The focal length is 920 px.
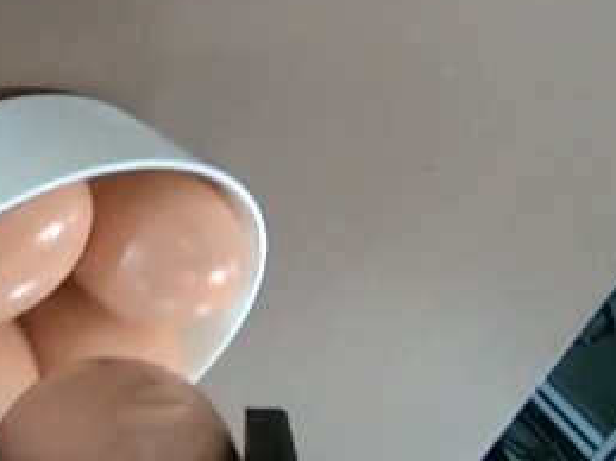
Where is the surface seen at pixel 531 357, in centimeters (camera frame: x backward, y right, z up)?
(-61.5, 13.8, -7.8)

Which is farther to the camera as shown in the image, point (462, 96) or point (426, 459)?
point (426, 459)

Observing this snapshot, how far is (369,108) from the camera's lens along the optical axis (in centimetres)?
32.2

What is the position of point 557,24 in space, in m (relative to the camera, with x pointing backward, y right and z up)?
(-0.361, 0.095, 0.079)

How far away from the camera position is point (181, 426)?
0.479 feet

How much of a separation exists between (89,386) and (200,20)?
127 mm

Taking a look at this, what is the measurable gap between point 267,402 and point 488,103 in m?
0.168

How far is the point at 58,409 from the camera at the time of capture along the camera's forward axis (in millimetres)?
144

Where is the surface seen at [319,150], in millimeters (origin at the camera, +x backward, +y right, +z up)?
(-322, 4, 28)

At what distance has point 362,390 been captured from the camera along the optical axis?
489mm

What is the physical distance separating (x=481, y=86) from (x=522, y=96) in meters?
0.032

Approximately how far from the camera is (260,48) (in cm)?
26.8

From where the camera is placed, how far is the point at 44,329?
24.2cm

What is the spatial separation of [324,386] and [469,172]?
12.9 centimetres

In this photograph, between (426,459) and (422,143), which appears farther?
(426,459)

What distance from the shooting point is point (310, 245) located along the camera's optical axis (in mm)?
361

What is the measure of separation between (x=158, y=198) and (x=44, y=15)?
0.053 m

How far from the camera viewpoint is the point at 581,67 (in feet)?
1.303

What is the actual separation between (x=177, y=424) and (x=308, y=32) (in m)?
0.159

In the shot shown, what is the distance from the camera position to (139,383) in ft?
0.492
